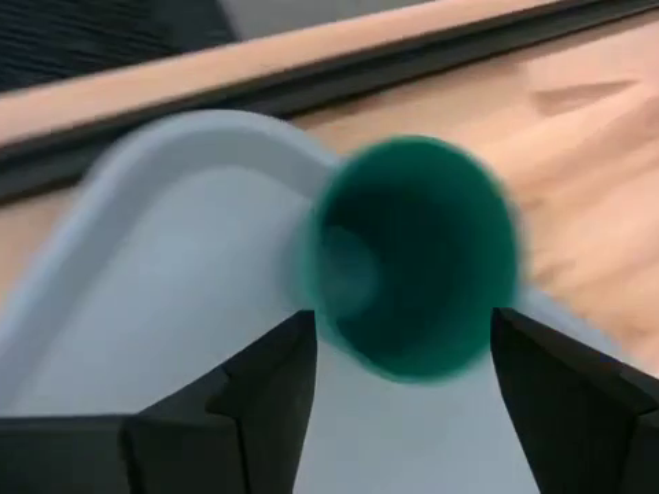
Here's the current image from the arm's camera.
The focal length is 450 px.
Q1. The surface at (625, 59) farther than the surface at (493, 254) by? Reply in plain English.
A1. Around 7 inches deeper.

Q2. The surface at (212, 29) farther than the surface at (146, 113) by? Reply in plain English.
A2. Around 12 inches deeper.

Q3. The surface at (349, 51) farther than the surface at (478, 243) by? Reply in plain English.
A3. Around 3 inches deeper.

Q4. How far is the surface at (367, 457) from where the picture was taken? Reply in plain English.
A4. It's about 9 inches away.

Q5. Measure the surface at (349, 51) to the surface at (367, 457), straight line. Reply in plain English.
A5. Looks like 9 inches.

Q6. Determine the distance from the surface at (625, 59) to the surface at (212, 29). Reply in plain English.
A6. My estimate is 17 inches.

